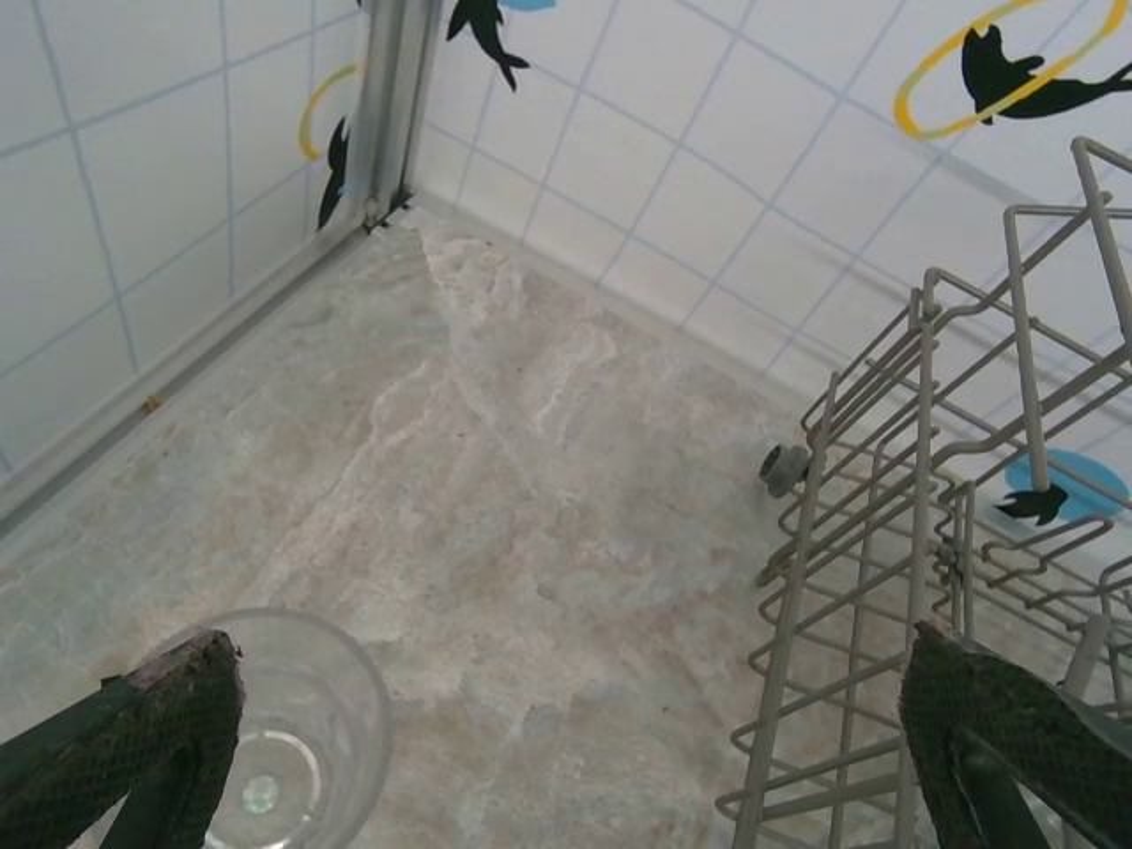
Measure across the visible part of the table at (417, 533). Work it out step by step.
True size: about 34.7 cm
Edge pixels: (127, 440), (757, 643)
Size in pixels = sqrt((757 - 127)^2 + (643 - 440)^2) = 662 px
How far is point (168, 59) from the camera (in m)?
0.312
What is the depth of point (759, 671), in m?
0.373
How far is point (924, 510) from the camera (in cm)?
24.9
